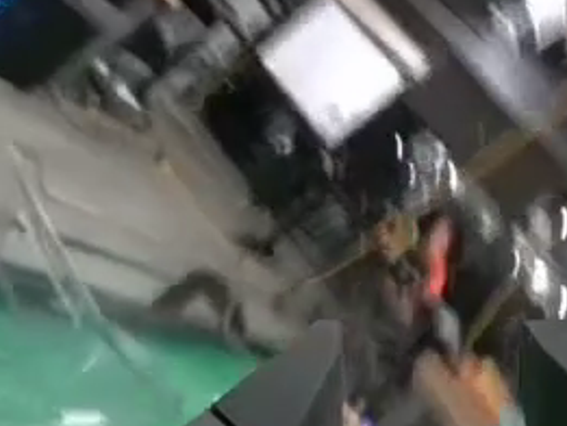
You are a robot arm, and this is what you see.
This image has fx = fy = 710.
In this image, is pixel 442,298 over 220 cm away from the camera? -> yes
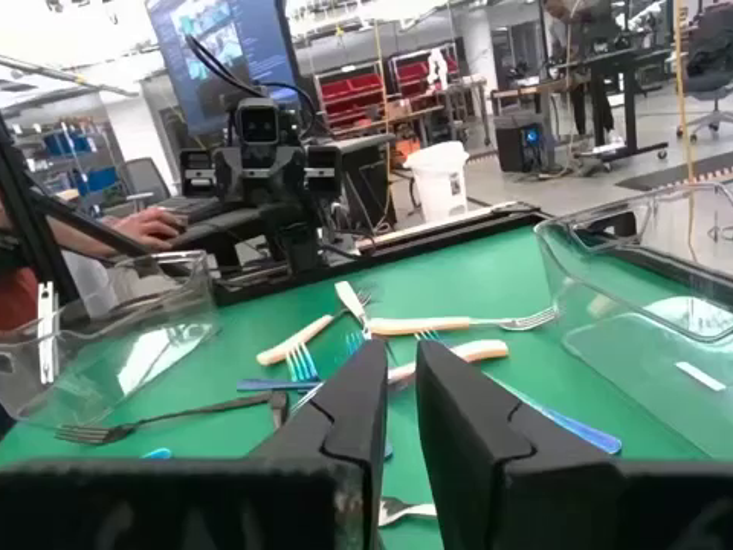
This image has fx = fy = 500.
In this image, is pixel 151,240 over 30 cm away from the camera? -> yes
